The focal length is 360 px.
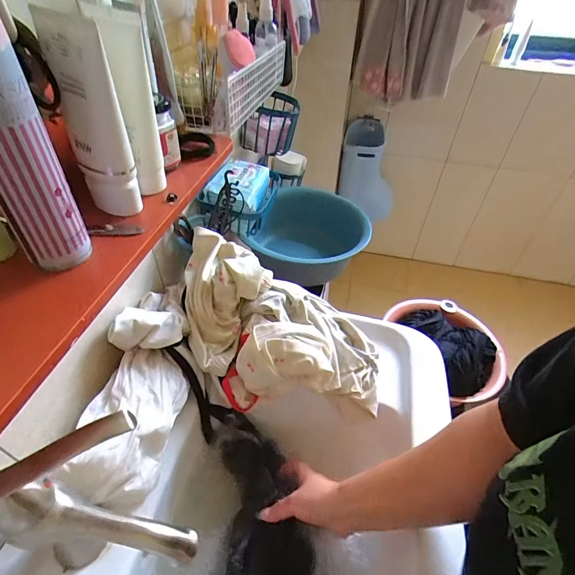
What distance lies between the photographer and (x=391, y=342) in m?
0.59

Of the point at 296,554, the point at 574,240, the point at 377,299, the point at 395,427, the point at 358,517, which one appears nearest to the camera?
the point at 358,517

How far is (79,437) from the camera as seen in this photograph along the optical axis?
0.29 m

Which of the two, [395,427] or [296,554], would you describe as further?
[395,427]

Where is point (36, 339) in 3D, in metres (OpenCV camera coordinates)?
(-0.183, 0.038, 0.260)

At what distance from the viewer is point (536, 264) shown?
1.86m

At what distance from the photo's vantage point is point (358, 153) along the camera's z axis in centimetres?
139.8

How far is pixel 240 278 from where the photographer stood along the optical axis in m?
0.48

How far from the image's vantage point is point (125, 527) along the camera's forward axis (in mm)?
298

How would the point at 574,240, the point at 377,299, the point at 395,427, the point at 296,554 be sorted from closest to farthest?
1. the point at 296,554
2. the point at 395,427
3. the point at 574,240
4. the point at 377,299

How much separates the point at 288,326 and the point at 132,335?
202mm

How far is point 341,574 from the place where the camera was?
0.43 m

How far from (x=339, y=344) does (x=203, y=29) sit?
1.631ft

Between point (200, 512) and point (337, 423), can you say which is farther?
point (337, 423)

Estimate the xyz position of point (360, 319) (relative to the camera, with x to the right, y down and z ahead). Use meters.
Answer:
(0.125, 0.055, 0.607)

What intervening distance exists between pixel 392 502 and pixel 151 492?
276 mm

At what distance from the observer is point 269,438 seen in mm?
550

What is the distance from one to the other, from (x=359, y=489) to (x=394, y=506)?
0.129ft

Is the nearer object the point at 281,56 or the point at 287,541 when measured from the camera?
the point at 287,541

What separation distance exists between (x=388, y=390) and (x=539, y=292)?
1.83 m

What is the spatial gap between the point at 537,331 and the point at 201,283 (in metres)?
2.19

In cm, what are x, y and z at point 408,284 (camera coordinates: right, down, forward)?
(72.4, -1.9, 213.6)

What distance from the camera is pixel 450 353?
855mm
